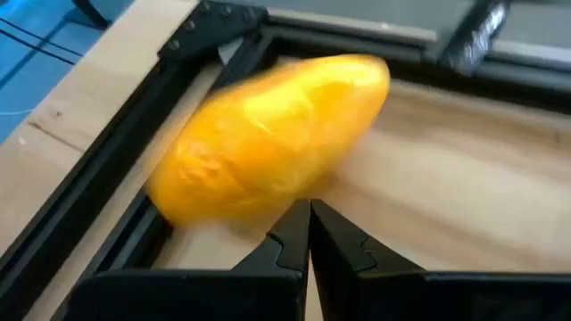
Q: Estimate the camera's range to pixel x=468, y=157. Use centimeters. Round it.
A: around 15 cm
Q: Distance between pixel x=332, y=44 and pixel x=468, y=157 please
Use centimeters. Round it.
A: around 10 cm
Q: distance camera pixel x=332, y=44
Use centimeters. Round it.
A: around 18 cm
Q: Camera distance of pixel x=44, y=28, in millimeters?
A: around 1878 mm
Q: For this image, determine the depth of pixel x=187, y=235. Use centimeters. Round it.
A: around 16 cm
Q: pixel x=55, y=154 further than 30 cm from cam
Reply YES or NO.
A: NO
